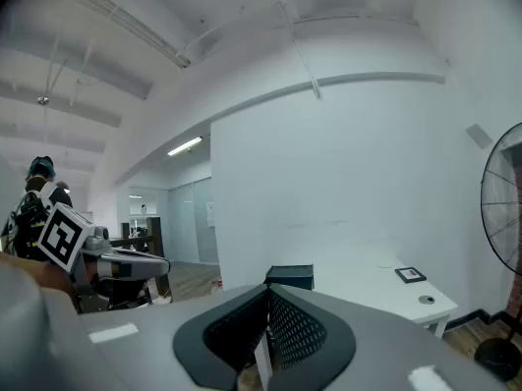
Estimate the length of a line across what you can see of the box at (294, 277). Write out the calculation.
Real size ≈ 23.5 cm
Endpoints: (265, 277), (313, 277)
Size in the image = 313 − 265 = 48 px
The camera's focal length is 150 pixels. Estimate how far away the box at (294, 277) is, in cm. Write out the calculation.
Depth = focal length × real size ÷ size in the image = 150 × 23.5 ÷ 48 = 73.4 cm
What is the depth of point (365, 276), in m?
0.679
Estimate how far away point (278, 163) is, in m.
1.033
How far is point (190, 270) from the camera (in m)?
3.251
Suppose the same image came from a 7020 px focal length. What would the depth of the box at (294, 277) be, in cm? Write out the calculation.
Depth = focal length × real size ÷ size in the image = 7020 × 23.5 ÷ 48 = 3436.9 cm
